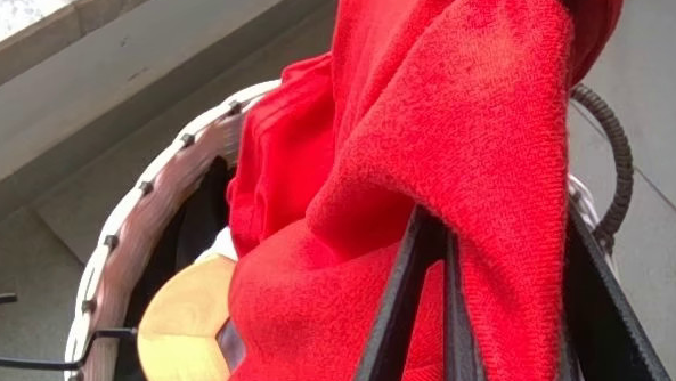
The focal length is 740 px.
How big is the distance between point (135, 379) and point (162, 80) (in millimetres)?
426

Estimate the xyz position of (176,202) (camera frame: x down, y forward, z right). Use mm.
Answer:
(9, 509, -106)

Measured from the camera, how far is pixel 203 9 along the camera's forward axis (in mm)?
773

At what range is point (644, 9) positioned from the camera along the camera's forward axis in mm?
1114

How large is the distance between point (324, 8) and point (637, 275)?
1.744 ft

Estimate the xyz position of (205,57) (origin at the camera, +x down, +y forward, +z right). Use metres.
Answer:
(-0.145, 0.849, -0.143)

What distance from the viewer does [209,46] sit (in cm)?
83.7

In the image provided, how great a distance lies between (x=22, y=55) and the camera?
583 mm

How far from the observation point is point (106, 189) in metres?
0.82

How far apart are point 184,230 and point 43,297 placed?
32.7cm

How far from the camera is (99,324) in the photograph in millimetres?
449

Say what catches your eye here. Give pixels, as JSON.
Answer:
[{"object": "wooden hanger", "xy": [184, 345]}, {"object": "garment", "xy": [446, 37]}]

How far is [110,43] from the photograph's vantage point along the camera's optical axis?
28.11 inches

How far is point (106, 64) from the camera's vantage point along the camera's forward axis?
0.73 meters
